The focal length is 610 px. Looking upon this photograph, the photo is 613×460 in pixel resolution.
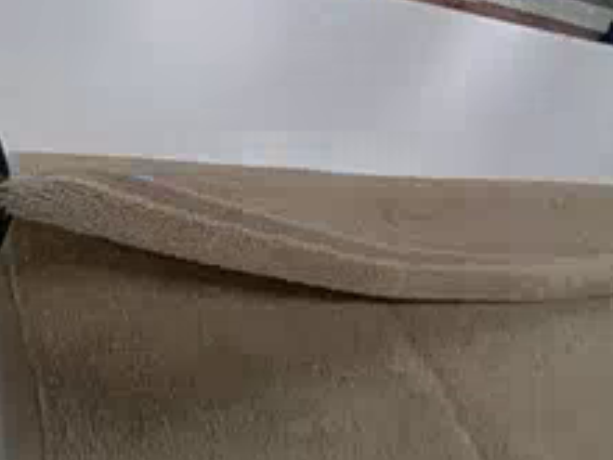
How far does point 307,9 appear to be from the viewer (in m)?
0.57

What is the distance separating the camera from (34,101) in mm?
323

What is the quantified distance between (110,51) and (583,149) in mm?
436

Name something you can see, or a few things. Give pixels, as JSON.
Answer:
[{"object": "towel", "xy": [246, 394]}]

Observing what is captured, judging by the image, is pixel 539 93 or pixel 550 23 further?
pixel 550 23

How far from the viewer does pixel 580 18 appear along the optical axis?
4.51 meters

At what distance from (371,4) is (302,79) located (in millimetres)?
225

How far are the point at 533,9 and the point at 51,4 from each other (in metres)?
4.33

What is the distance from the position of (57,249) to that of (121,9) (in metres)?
0.24

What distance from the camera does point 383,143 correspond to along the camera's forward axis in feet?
1.48

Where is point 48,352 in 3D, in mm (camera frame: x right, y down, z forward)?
(-102, 49, 228)

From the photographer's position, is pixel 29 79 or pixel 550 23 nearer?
pixel 29 79

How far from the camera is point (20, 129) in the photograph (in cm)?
30.3

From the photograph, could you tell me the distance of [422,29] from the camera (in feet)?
2.12

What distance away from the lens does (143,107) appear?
1.188ft

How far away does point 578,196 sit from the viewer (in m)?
0.52

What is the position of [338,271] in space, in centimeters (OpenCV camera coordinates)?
(1.5, 2.1, 31.8)

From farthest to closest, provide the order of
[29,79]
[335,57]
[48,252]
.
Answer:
1. [335,57]
2. [29,79]
3. [48,252]
